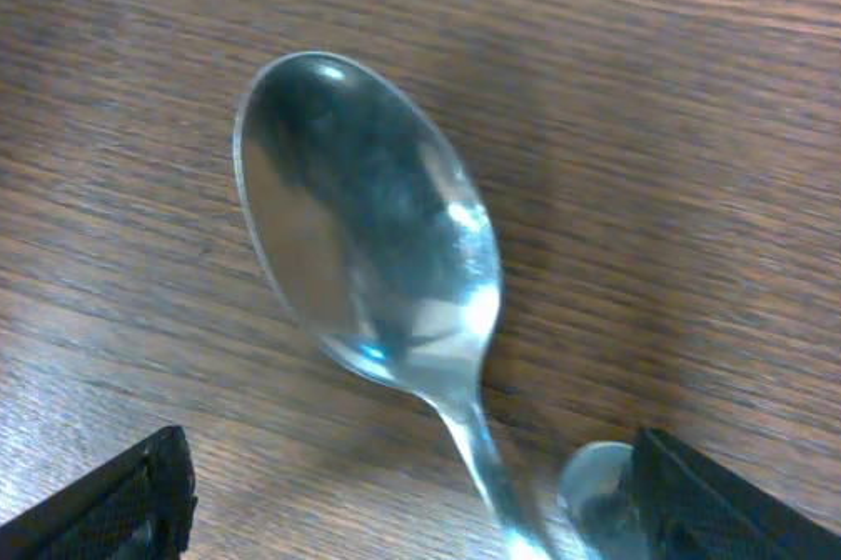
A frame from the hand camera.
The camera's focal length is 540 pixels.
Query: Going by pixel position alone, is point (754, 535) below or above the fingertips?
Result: below
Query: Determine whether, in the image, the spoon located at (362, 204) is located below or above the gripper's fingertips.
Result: above
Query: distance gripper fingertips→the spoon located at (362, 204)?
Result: approx. 4.7 cm
